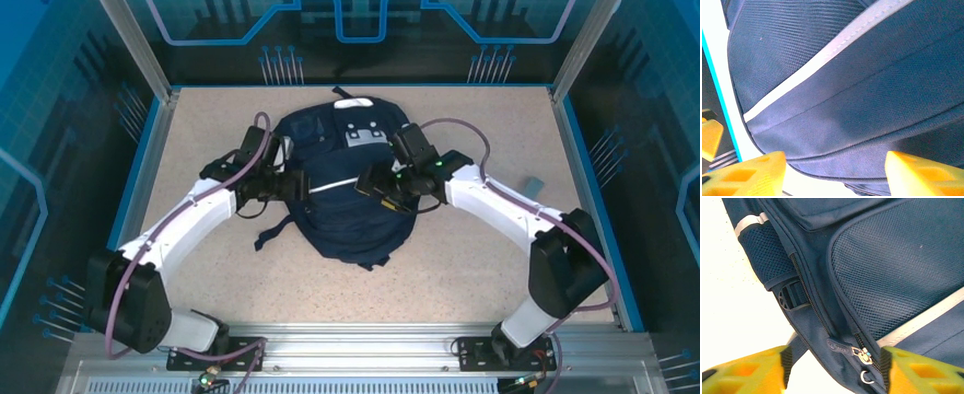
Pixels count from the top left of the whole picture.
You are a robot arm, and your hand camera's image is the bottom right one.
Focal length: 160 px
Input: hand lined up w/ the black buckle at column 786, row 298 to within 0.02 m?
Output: No
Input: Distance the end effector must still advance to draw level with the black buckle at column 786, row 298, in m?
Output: 0.09 m more.
